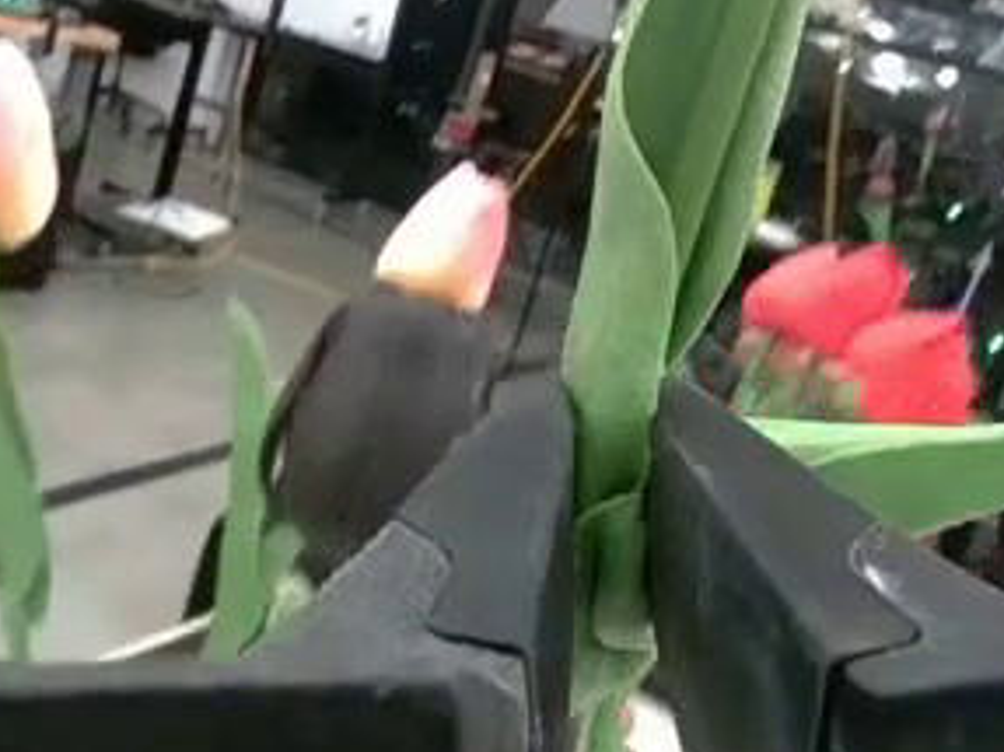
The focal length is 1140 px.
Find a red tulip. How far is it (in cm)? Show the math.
Pixel: (827, 292)
Edge pixels: (743, 300), (904, 300)
Apparent size = 904 − 743 = 161 px
Real size ≈ 6.6 cm
Depth = focal length × real size / apparent size = 1140 × 6.6 / 161 = 46.7 cm
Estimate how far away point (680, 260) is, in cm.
10.4
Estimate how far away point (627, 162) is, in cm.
10.7
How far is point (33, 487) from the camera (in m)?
0.288
